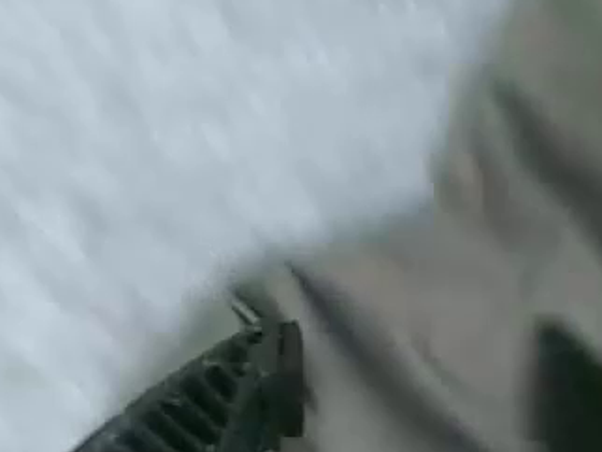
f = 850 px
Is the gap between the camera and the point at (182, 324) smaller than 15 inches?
yes
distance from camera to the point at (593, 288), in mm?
Around 200 millimeters.
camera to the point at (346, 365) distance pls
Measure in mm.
206 millimeters from the camera.
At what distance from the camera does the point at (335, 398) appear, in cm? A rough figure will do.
I'd estimate 21 centimeters.
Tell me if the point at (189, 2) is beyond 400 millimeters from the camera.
no
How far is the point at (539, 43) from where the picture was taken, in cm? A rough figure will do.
It's 19 centimeters away.
